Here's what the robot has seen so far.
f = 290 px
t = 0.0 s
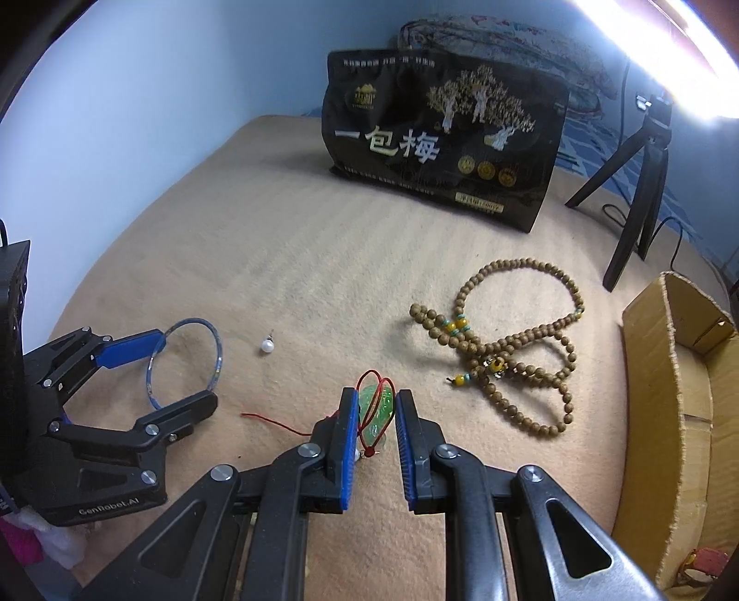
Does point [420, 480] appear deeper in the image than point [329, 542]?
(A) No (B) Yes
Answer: (A) No
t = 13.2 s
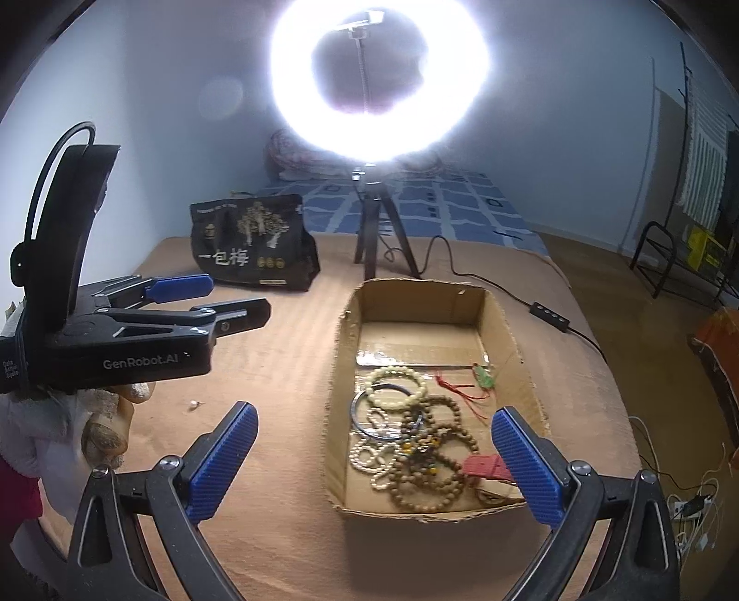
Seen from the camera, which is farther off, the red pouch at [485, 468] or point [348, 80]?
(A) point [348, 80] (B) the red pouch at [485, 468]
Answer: (A) point [348, 80]
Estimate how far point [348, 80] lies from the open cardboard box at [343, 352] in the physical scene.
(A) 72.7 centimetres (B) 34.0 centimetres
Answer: (B) 34.0 centimetres
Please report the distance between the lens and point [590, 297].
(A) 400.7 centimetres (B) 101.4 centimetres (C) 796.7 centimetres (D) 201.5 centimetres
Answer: (B) 101.4 centimetres
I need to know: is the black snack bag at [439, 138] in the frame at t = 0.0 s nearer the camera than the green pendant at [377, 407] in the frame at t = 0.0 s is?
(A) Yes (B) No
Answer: (B) No
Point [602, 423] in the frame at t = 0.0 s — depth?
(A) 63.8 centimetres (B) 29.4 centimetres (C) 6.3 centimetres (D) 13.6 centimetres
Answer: (D) 13.6 centimetres
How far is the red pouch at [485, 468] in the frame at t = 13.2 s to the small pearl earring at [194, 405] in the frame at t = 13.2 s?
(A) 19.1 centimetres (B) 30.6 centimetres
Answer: (B) 30.6 centimetres
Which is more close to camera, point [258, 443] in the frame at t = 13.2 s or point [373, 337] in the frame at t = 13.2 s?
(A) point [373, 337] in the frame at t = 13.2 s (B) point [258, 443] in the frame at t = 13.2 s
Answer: (B) point [258, 443] in the frame at t = 13.2 s
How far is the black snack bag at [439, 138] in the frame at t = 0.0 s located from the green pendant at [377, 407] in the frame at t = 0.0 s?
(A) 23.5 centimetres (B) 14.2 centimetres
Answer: (A) 23.5 centimetres
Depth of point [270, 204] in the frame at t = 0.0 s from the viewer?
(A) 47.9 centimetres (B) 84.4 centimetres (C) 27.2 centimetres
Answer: (C) 27.2 centimetres
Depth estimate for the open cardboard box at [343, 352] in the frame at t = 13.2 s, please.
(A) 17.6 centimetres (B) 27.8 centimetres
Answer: (B) 27.8 centimetres
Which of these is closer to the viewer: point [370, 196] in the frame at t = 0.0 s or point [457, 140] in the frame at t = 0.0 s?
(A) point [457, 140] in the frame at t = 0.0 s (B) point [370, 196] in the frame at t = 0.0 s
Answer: (A) point [457, 140] in the frame at t = 0.0 s
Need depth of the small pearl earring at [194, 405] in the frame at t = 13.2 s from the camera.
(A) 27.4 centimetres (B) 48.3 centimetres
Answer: (A) 27.4 centimetres
